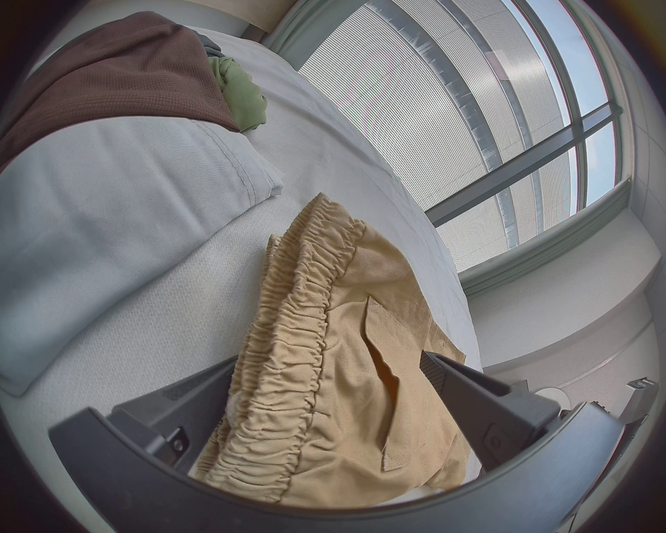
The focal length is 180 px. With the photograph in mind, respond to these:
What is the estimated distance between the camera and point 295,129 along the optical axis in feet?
0.82

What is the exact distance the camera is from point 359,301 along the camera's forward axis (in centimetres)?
12.5

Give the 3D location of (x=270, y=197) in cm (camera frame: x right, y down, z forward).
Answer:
(-5.8, -6.4, 15.5)

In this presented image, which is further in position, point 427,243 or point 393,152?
point 393,152

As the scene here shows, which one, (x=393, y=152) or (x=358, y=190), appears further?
(x=393, y=152)

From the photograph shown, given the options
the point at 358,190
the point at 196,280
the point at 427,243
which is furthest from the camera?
the point at 427,243

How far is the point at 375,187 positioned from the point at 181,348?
44.8cm

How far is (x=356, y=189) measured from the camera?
31.2 centimetres

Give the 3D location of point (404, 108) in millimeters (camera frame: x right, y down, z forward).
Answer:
(411, -919, 783)

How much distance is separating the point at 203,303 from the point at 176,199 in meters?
0.06

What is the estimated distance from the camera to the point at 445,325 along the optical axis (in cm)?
38.0

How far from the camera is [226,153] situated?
0.10 m

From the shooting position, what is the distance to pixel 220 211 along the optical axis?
0.10 meters

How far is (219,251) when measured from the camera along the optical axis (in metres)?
0.10

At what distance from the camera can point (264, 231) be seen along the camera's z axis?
137 millimetres

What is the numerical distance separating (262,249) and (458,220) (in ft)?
5.03

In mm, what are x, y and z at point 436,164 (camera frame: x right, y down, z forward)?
(702, -696, 1015)

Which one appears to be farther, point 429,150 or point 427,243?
point 429,150

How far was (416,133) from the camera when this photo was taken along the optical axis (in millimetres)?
886

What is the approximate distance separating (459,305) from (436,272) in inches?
11.67

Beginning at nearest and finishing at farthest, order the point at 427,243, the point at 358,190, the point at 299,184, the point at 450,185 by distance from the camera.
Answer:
the point at 299,184
the point at 358,190
the point at 427,243
the point at 450,185

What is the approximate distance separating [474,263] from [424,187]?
0.94 meters

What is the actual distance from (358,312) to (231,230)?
0.11 m
